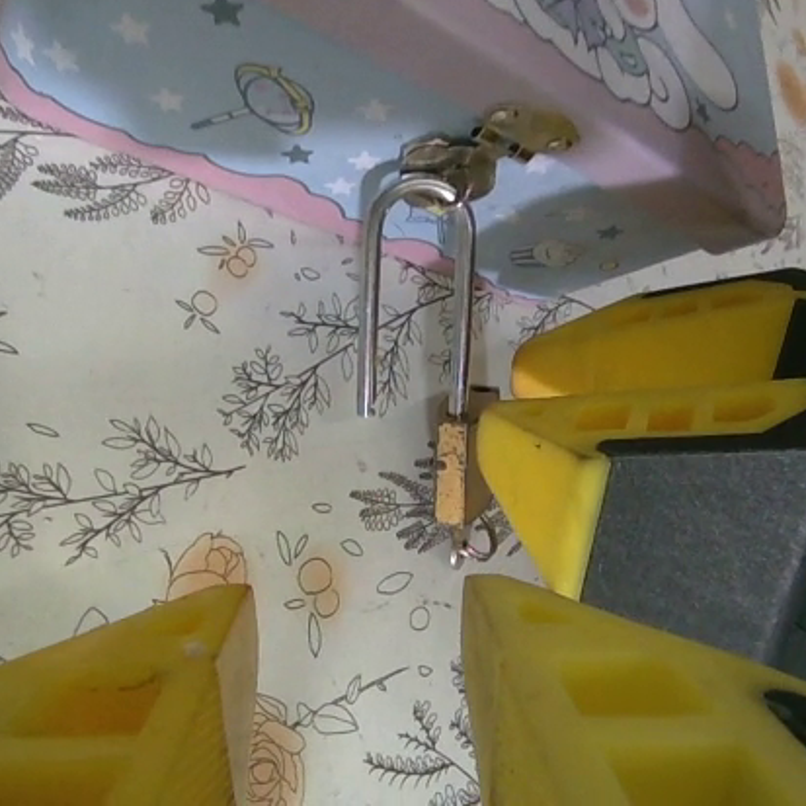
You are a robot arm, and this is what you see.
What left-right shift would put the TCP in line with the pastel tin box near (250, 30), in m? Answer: That's 0.018 m to the left.
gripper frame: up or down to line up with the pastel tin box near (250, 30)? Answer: Move up.
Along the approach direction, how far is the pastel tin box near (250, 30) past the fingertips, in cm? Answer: Approx. 6.5 cm.
